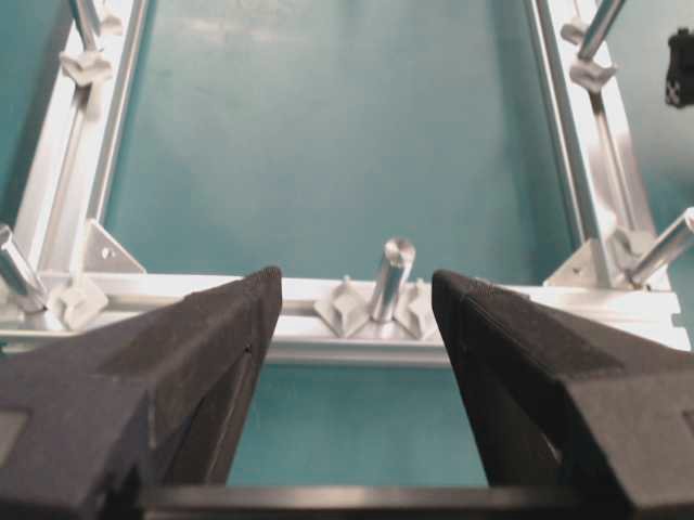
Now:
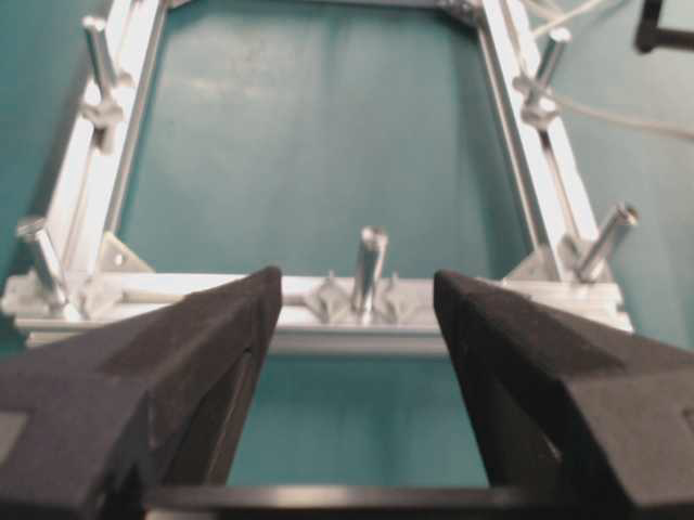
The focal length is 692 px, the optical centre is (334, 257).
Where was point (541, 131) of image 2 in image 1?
[593, 93]
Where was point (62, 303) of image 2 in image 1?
[40, 310]
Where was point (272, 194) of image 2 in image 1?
[282, 165]
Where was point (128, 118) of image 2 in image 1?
[116, 74]
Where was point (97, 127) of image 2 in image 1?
[79, 85]
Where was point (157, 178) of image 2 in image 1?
[151, 144]
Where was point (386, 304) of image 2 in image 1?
[409, 316]
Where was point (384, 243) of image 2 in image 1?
[410, 258]
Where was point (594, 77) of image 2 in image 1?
[655, 21]
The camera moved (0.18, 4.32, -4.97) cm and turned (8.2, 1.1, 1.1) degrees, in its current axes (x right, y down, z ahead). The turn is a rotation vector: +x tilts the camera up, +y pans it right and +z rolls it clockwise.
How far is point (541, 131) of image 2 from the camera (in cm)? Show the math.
Match in image 1: (593, 93)
Lens distortion: small
Without the rotation = (593, 93) rotated by (-8.2, -1.1, -1.1) degrees = (570, 191)
Parallax in y = 191 − 131 = 60 px
Pixels from centre = 191 − 257 = -66 px
Depth = (focal length × move down − pixels from centre × move ahead) / parallax = (692 × 4.32 − (-66) × (-4.97)) / 60 = (2989.44 − 328.02) / 60 = 2661.42 / 60 = 44.4 cm
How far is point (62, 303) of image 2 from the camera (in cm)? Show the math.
Match in image 1: (40, 310)
Lens distortion: small
Without the rotation = (40, 310) rotated by (-8.2, -1.1, -1.1) degrees = (19, 418)
Parallax in y = 418 − 303 = 115 px
Pixels from centre = 418 − 257 = 161 px
Depth = (focal length × move down − pixels from centre × move ahead) / parallax = (692 × 4.32 − 161 × (-4.97)) / 115 = (2989.44 − (-800.17)) / 115 = 3789.61 / 115 = 33.0 cm
